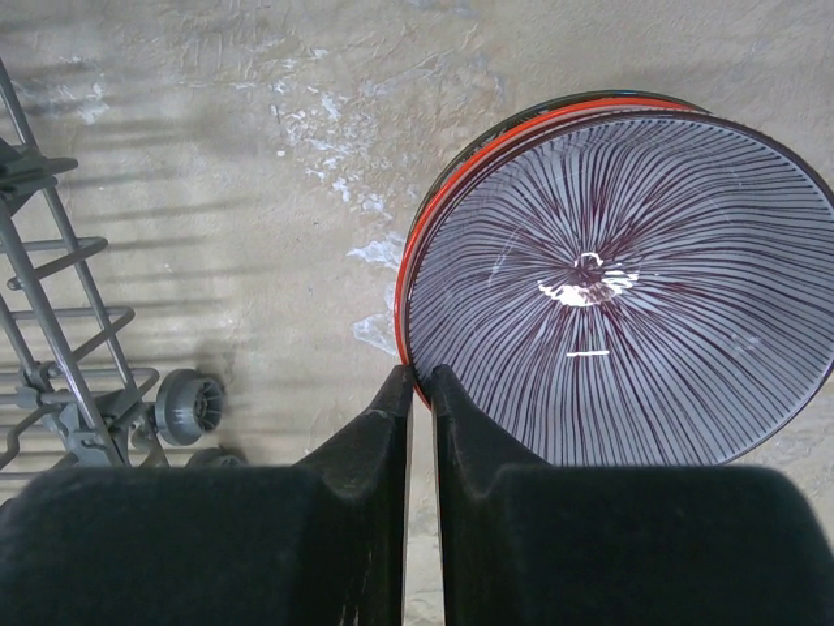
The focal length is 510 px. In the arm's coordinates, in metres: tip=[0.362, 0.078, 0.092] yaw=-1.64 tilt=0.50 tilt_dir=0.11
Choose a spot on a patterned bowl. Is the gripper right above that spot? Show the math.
Patterned bowl: at (618, 266)
Going straight down, the gripper lands at: (425, 355)
Gap right in the picture ≈ 0.061 m
Gap up in the picture ≈ 0.022 m
Picture right, in the arm's axes = (cos(yaw), sin(yaw)) = (cos(-1.64), sin(-1.64)) = (-0.069, -0.998)
Picture up, in the arm's axes = (-sin(yaw), cos(yaw)) = (0.998, -0.069)
Move = gap right × picture right + gap up × picture up = 0.061 × (-0.069, -0.998) + 0.022 × (0.998, -0.069) = (0.018, -0.062) m
New position = tip + move = (0.362, 0.078) + (0.018, -0.062) = (0.380, 0.016) m
Distance to move = √(0.018² + (-0.062)²) = 0.065 m
Lined up (within 0.02 m)? 0.065 ≥ 0.02, so no
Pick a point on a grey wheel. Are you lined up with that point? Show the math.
Grey wheel: at (189, 398)
Going straight down, the gripper lands at: (425, 355)
Gap right in the picture ≈ -0.113 m
Gap up in the picture ≈ -0.050 m
Picture right, in the arm's axes = (cos(yaw), sin(yaw)) = (cos(-1.64), sin(-1.64)) = (-0.069, -0.998)
Picture up, in the arm's axes = (-sin(yaw), cos(yaw)) = (0.998, -0.069)
Move = gap right × picture right + gap up × picture up = -0.113 × (-0.069, -0.998) + (-0.050) × (0.998, -0.069) = (-0.042, 0.116) m
New position = tip + move = (0.362, 0.078) + (-0.042, 0.116) = (0.320, 0.194) m
Distance to move = √((-0.042)² + 0.116²) = 0.123 m
Lined up (within 0.02 m)? 0.123 ≥ 0.02, so no
